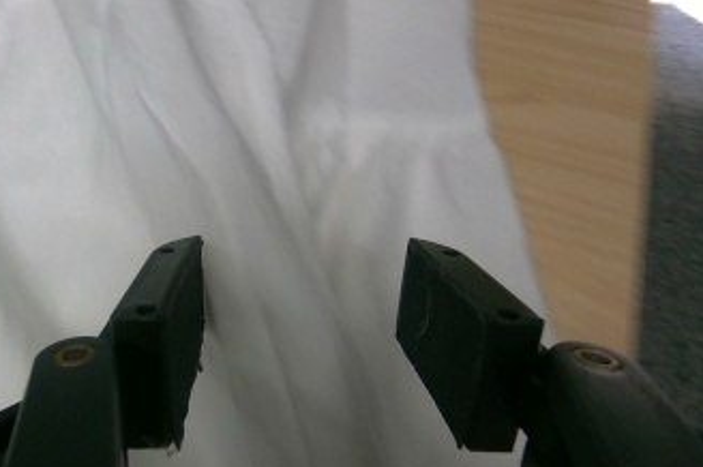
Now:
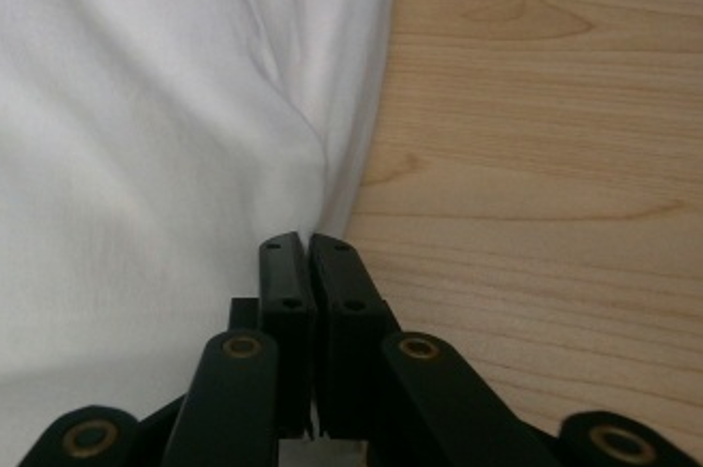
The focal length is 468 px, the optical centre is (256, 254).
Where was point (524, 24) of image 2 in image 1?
out of view
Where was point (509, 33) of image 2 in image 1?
out of view
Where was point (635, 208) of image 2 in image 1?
[506, 96]
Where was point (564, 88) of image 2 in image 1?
[481, 25]
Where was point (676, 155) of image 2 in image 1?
[540, 71]
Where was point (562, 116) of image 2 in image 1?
[475, 40]
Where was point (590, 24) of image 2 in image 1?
out of view
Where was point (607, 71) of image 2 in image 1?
[512, 19]
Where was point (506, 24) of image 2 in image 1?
out of view
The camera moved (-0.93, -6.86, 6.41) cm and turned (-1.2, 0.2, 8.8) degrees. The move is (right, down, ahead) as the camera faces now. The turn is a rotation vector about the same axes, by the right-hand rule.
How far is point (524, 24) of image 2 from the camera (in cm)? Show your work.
Same point in image 1: out of view, so can't triangulate
Depth ≈ 14.5 cm
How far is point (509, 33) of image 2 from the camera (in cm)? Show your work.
Same point in image 1: out of view, so can't triangulate
Depth ≈ 14.3 cm
